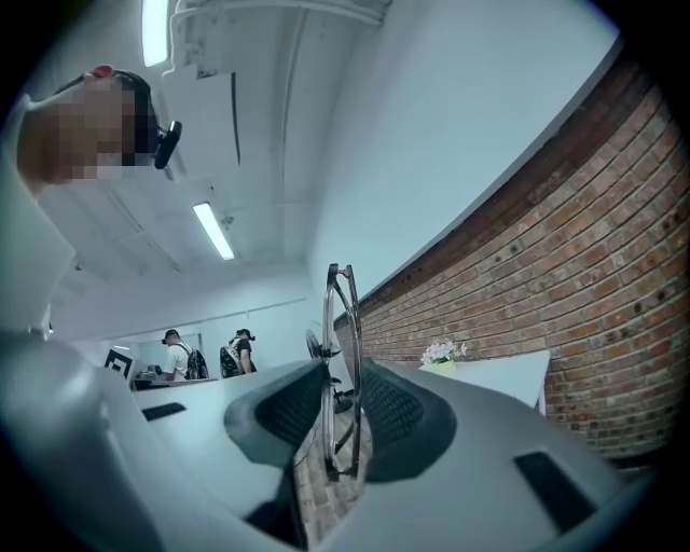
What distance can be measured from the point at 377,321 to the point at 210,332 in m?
2.98

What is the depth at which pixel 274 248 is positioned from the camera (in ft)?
9.88

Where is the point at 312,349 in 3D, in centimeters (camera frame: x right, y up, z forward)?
(-51.2, -112.2, 240.3)

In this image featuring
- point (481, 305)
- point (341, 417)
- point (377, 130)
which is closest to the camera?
point (481, 305)

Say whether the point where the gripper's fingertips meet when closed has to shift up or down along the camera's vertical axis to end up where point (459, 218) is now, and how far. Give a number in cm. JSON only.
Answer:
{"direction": "up", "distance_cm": 31.4}

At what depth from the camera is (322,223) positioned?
207.2cm

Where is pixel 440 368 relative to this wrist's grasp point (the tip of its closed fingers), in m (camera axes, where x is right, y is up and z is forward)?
(0.513, -0.423, 0.618)

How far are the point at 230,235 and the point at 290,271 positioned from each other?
1.40m

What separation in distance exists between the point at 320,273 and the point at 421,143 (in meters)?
2.24

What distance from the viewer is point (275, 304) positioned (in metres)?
3.00

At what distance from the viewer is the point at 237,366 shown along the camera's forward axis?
5.322 feet

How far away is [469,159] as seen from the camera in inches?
17.80

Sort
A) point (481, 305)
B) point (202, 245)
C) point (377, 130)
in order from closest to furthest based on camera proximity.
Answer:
point (481, 305)
point (377, 130)
point (202, 245)

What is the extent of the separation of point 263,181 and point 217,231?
89.6 centimetres

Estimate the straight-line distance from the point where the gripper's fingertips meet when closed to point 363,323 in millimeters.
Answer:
1844

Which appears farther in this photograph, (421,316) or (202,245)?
(202,245)

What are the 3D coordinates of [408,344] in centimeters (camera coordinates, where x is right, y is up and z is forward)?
(50.8, -53.2, 120.8)

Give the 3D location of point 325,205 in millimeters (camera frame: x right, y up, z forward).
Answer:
(-244, 900, 1897)

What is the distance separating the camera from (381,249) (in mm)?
1107

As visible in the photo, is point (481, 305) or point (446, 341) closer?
point (481, 305)

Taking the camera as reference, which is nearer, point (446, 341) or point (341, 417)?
point (446, 341)

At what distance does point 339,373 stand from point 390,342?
179.2cm

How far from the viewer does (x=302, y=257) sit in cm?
357.3

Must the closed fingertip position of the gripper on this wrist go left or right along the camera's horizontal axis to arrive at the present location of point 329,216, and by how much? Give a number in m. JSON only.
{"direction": "left", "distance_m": 0.175}

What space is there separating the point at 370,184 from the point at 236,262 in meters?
3.06

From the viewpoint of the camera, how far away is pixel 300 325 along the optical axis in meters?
2.99

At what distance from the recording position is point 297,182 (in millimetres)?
1904
